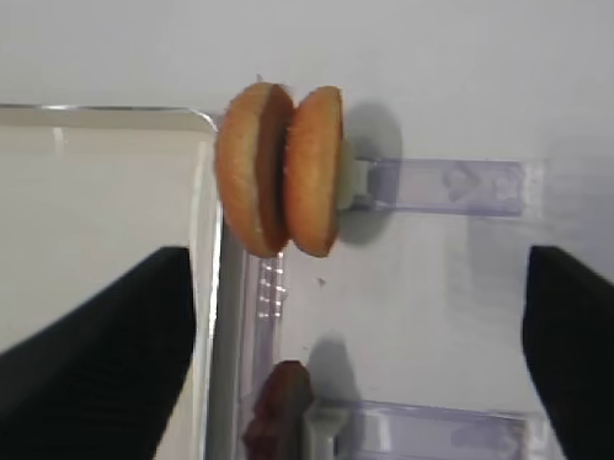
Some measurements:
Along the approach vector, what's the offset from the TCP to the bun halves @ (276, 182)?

17.1 centimeters.

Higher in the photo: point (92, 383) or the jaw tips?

The jaw tips.

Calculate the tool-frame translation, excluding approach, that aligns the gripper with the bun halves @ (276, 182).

4.1 centimeters to the left, 5.2 centimeters down.

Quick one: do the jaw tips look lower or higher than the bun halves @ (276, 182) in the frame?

Lower.

